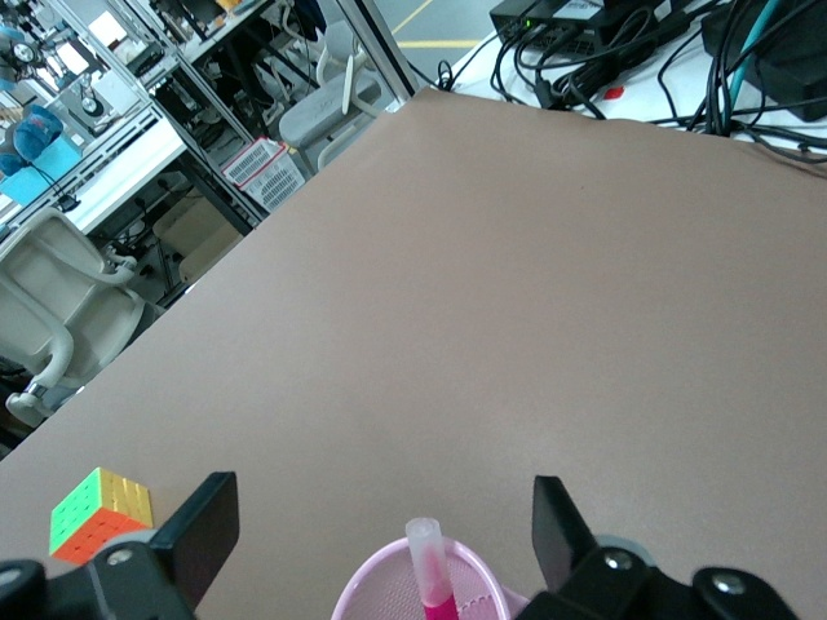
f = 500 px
wrist-cam vertical offset from the gripper axis to the pink marker ... down 0.041 m
fingertip plane to the pink marker ... 0.049 m
the pink marker L-R distance from jaws ... right 0.015 m
